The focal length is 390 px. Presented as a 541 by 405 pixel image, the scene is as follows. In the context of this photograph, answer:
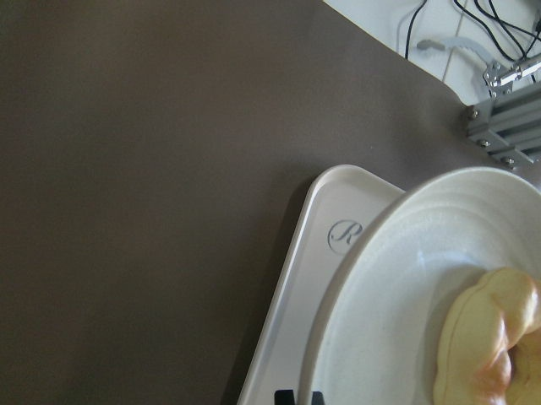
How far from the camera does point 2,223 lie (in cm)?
23.8

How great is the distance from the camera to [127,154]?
0.27m

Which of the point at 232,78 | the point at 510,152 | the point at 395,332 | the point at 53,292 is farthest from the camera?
the point at 510,152

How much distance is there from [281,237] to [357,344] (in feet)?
0.45

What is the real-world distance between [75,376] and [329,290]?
0.19 m

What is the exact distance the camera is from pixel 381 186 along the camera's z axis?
0.34 metres

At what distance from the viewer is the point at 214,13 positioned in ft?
0.97

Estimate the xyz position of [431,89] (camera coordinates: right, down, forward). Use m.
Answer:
(0.154, -0.110, 0.376)

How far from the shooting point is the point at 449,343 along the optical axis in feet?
0.62

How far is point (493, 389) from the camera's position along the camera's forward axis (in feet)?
0.60

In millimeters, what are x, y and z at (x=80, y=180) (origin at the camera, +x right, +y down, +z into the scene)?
(-123, -16, 255)

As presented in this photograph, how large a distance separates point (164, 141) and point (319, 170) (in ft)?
0.41

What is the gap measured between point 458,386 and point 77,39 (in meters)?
0.30

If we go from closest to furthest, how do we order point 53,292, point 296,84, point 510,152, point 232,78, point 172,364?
point 53,292, point 172,364, point 232,78, point 296,84, point 510,152

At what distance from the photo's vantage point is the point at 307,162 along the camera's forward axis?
0.32 m

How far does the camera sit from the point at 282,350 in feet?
0.97

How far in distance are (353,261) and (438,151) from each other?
0.838 ft

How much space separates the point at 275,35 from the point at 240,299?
0.686 feet

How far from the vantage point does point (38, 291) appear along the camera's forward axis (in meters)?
0.24

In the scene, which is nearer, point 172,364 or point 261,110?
point 172,364

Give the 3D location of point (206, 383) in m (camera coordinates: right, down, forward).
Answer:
(-0.045, 0.126, 0.277)

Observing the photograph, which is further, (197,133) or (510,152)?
(510,152)

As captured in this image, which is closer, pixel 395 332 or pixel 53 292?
pixel 395 332
